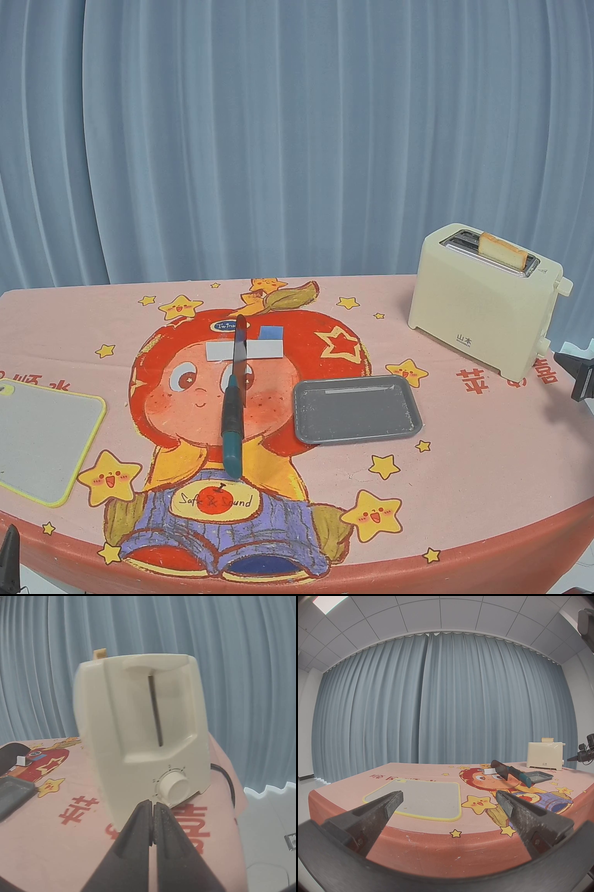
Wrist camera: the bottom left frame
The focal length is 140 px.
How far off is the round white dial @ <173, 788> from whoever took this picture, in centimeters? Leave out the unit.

12.3

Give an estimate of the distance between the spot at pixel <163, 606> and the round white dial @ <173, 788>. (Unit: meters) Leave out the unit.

1.009

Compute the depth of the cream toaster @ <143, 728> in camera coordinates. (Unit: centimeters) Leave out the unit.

11.9

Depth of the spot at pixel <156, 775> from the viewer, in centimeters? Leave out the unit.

12.5

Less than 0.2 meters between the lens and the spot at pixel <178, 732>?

Yes.

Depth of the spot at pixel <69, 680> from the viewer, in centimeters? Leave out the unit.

102.2

